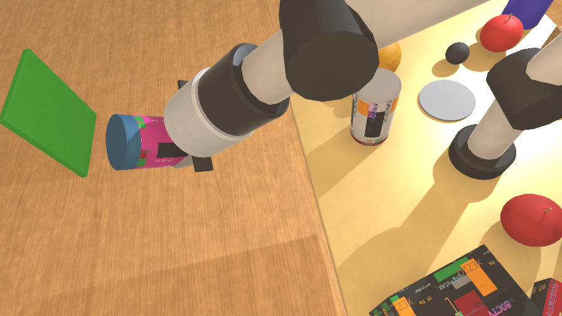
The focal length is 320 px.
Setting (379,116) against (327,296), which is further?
(327,296)

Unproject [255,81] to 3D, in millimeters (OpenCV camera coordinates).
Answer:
(-21, -62, 260)

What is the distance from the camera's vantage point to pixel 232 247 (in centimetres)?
143.8

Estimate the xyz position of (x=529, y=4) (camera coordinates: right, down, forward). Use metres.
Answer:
(0.457, -0.283, 0.583)

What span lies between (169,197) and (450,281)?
152.3cm

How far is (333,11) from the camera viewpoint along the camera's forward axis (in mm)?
203

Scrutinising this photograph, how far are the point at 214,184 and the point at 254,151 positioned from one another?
27.1 cm

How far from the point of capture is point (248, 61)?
263 millimetres

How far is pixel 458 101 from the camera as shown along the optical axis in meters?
0.558

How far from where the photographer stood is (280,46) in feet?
0.775

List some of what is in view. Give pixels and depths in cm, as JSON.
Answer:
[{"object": "bottle", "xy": [140, 143], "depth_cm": 34.6}, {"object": "ball", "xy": [457, 53], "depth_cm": 57.5}, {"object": "coaster", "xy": [447, 100], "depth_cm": 56.2}, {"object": "can", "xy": [375, 108], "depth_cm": 45.2}]

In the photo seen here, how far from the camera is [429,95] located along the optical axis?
57.2 cm

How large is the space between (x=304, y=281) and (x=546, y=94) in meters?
1.165

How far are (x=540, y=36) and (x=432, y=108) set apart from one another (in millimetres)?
281

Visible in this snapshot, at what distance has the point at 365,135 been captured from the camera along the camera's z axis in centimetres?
51.3

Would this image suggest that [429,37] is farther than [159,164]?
Yes

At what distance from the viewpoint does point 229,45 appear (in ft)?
7.020
